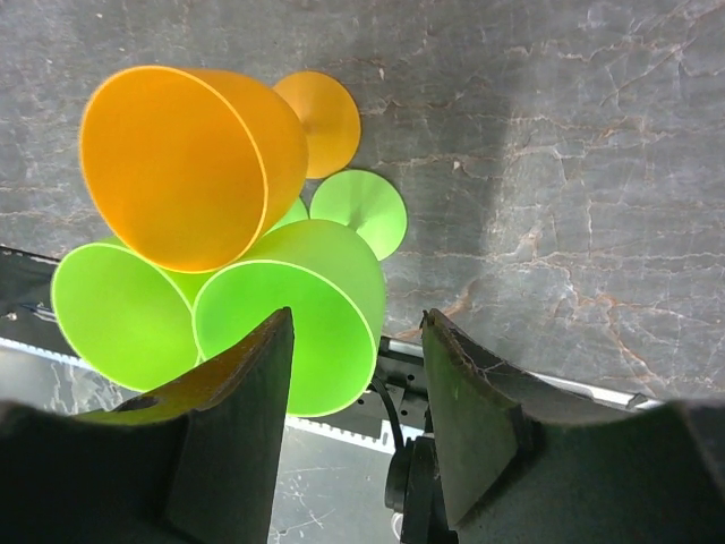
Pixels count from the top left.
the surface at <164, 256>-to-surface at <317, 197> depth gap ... 0.140 m
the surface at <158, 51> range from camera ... 0.322 m
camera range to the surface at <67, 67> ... 0.346 m
